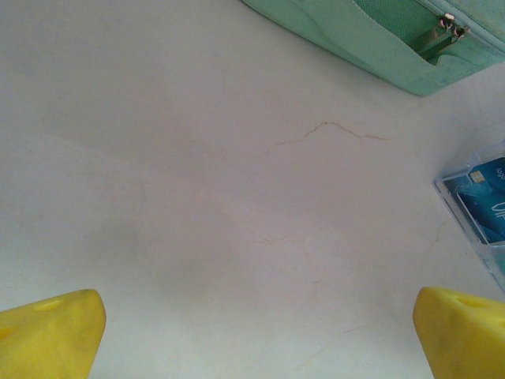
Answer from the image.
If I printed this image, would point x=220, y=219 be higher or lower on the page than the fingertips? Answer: Higher
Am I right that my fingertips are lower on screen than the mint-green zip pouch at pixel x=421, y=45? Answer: Yes
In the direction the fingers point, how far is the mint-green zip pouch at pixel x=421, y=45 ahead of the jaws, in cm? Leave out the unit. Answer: 19.0
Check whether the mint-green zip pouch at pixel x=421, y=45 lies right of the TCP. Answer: Yes
